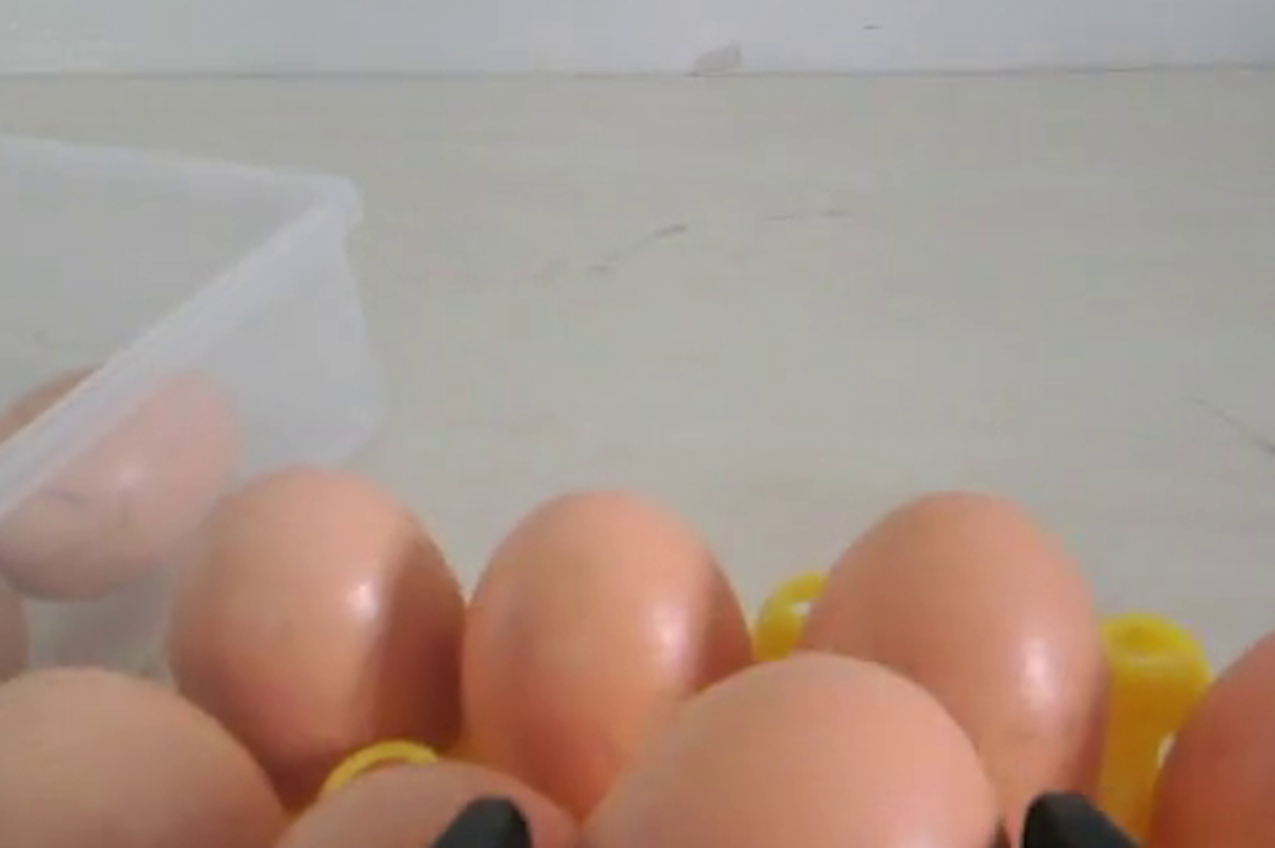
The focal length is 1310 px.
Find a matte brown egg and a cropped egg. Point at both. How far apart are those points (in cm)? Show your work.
Matte brown egg: at (108, 825), depth: about 14.8 cm
Cropped egg: at (606, 617), depth: about 17.2 cm
Difference in the image plane: about 5.6 cm
Depth difference = 17.2 - 14.8 = 2.4 cm
Total distance = sqrt(difference in the image plane^2 + depth difference^2) = sqrt(5.6^2 + 2.4^2) = 6.1 cm
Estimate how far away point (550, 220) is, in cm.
41.3
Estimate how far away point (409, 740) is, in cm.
19.1
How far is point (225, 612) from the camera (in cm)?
18.4
